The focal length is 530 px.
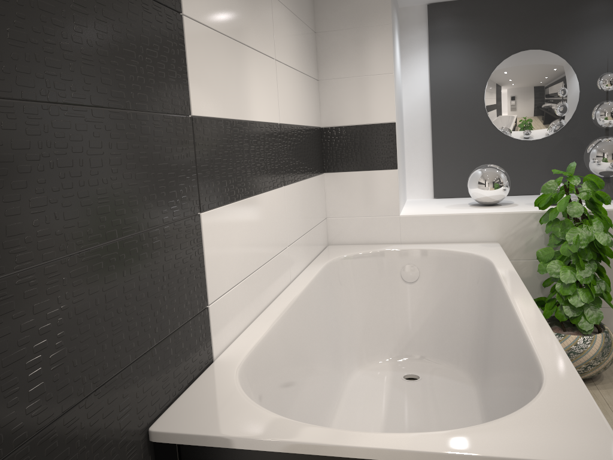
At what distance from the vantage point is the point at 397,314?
308cm

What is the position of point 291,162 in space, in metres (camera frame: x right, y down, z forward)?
(-0.07, -0.24, 2.54)

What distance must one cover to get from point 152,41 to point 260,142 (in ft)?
2.71

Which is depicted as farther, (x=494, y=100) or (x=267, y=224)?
(x=494, y=100)

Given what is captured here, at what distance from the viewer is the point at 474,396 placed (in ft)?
8.50

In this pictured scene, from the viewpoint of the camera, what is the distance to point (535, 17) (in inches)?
142

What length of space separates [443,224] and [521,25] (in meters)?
1.59

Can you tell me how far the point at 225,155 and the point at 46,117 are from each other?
83 cm

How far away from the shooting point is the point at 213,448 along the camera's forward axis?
1.21m

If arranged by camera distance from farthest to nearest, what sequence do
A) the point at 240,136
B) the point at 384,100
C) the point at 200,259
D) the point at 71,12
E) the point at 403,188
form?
1. the point at 403,188
2. the point at 384,100
3. the point at 240,136
4. the point at 200,259
5. the point at 71,12

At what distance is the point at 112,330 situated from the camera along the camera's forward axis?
112 centimetres

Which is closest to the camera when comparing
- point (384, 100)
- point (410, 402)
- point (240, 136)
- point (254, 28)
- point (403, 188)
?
point (240, 136)

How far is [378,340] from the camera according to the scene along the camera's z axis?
3.06m

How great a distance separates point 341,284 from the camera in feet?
9.66

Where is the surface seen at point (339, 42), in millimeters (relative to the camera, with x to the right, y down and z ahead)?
(197, -1009, 3145)

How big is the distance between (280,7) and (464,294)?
1.76 metres

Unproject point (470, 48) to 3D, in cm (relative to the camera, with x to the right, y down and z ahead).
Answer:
(116, -116, 374)

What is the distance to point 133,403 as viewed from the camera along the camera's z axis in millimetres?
1185

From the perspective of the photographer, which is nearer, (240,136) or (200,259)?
(200,259)

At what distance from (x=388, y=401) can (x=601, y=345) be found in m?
1.10

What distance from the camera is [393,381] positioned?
2812mm

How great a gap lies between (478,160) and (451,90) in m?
0.54

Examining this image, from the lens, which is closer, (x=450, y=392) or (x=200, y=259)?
(x=200, y=259)
